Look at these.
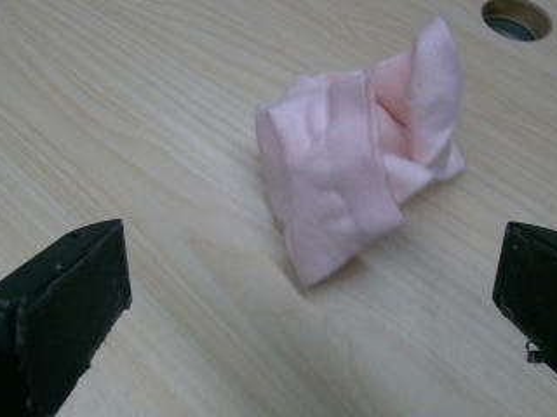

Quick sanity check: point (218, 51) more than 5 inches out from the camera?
Yep.
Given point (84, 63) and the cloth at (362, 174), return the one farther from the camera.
Point (84, 63).
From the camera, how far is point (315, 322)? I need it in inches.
6.9 inches.
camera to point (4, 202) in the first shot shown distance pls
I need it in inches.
8.0 inches.
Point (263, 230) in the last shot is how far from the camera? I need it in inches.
7.7 inches.
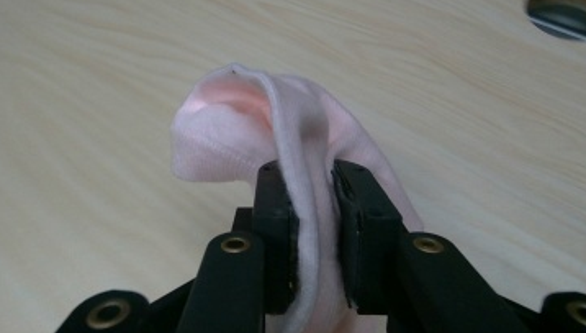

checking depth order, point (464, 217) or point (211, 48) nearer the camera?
Point (464, 217).
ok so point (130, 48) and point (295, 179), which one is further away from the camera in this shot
Point (130, 48).
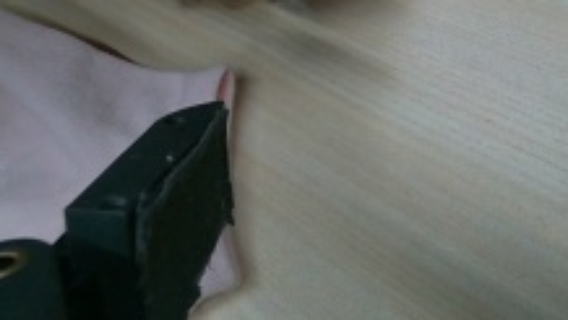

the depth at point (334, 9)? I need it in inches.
7.0 inches.
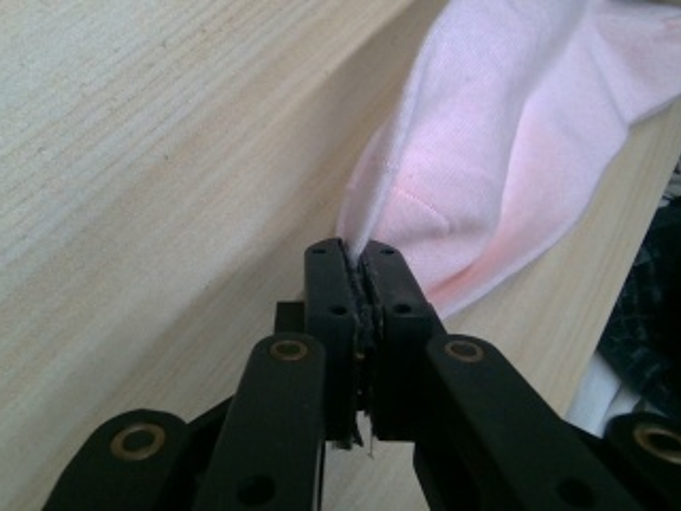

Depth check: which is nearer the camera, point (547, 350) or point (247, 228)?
Point (247, 228).
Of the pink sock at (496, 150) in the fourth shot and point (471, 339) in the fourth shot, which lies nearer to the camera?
Point (471, 339) in the fourth shot.
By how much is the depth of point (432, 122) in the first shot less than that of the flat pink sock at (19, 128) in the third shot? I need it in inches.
1.5 inches.
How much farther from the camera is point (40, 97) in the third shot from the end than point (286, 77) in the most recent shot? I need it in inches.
4.7 inches.
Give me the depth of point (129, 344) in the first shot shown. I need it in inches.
6.7 inches.
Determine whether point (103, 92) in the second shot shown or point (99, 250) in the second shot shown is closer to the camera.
Point (99, 250) in the second shot shown.
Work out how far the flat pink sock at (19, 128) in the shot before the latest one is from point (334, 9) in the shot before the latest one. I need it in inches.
4.5 inches.
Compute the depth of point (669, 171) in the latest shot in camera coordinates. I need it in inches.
7.6 inches.
